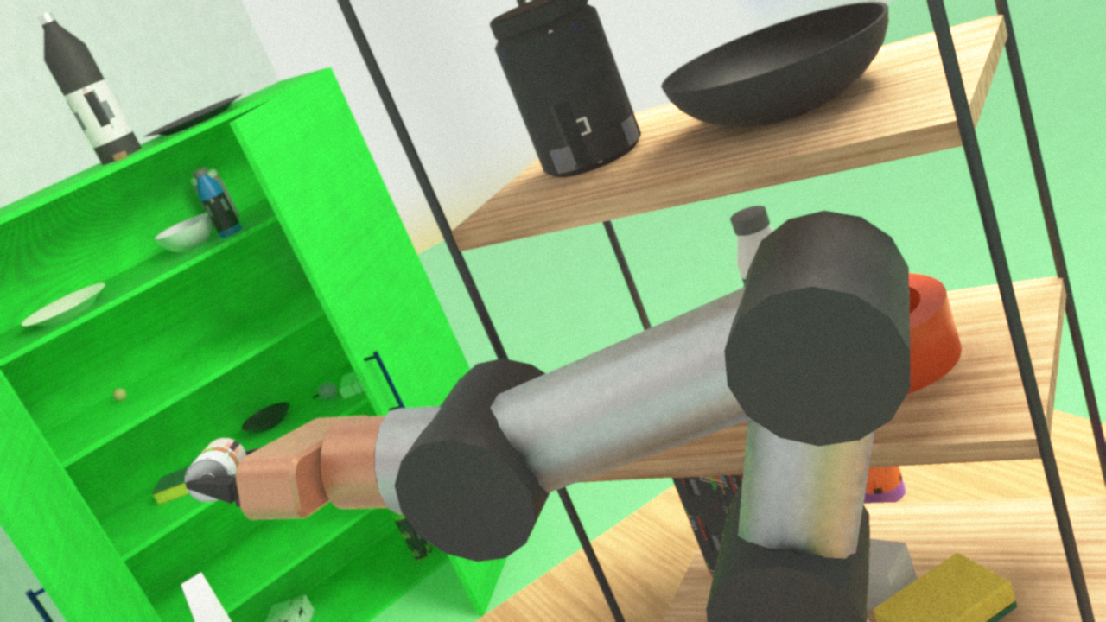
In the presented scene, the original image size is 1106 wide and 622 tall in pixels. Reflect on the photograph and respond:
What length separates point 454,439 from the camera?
66.1 centimetres

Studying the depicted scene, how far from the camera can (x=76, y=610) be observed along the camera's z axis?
1715mm

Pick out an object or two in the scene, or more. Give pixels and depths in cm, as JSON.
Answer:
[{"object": "jar", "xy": [566, 85], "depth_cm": 76.5}, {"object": "bowl", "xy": [786, 82], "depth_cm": 66.4}]

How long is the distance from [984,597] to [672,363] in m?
0.387

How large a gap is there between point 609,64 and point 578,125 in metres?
0.053

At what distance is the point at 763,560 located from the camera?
2.076ft

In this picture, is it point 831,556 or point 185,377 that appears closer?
point 831,556

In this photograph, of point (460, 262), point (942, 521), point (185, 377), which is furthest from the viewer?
point (185, 377)

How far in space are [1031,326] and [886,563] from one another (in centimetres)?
23.1

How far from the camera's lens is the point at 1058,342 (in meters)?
0.764

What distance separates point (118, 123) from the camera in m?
2.160

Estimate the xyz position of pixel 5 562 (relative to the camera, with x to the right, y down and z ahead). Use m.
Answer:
(-1.491, 0.686, 2.846)

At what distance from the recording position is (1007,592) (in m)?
0.820

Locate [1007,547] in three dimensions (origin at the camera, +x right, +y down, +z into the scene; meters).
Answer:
(0.389, 0.202, 0.893)

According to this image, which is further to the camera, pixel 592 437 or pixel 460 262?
pixel 460 262

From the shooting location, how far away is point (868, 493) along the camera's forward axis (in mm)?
1033

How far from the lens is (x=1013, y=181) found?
3.351 m

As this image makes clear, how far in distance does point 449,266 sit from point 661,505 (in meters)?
3.827
